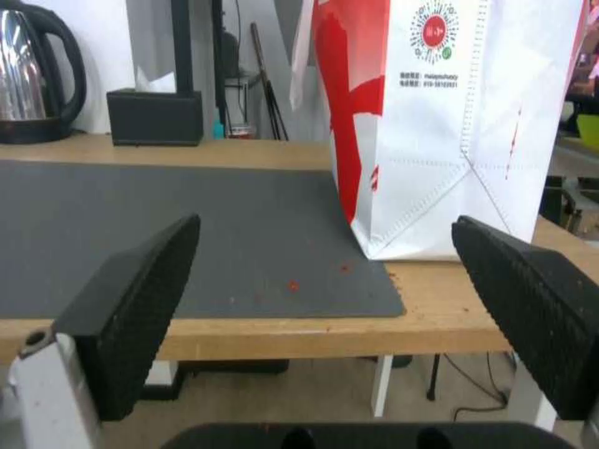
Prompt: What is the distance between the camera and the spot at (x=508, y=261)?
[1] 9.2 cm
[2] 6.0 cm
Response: [1]

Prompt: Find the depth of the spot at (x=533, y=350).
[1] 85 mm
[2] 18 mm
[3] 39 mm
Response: [1]

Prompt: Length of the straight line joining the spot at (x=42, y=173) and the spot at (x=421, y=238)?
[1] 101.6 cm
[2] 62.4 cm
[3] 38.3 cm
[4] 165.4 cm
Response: [2]

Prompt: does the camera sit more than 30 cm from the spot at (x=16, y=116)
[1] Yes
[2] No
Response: [1]

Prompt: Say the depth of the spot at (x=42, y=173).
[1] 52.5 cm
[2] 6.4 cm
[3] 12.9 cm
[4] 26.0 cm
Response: [1]

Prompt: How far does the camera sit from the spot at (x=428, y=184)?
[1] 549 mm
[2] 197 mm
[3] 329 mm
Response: [3]

